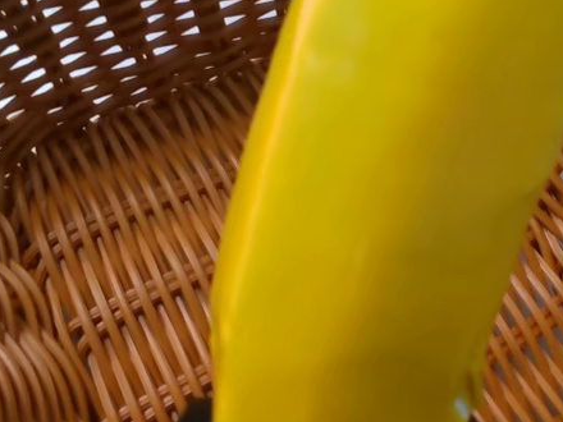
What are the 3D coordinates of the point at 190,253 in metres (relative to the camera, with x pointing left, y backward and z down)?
(0.024, -0.208, 0.011)

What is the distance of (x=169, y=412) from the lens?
0.19 metres

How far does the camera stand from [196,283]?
20.7 cm

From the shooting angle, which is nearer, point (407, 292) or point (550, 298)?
point (407, 292)

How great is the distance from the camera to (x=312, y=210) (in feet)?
0.23

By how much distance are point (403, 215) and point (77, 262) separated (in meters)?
0.15

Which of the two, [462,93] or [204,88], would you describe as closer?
[462,93]

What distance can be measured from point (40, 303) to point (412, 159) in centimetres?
15.2

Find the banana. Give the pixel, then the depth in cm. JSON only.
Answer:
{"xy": [393, 221], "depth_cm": 6.7}

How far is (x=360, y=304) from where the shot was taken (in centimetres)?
6.9

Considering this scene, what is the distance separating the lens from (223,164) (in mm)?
221

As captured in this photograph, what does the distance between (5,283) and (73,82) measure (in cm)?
5.8

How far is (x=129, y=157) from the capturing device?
0.22 m

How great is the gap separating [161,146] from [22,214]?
0.137 ft

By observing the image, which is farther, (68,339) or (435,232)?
(68,339)

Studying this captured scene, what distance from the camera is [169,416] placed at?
0.19 meters

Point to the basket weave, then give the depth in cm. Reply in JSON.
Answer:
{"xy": [59, 232], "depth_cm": 20.8}

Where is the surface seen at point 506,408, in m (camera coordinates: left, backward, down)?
(-0.058, -0.199, 0.051)

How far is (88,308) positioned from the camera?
20.3cm
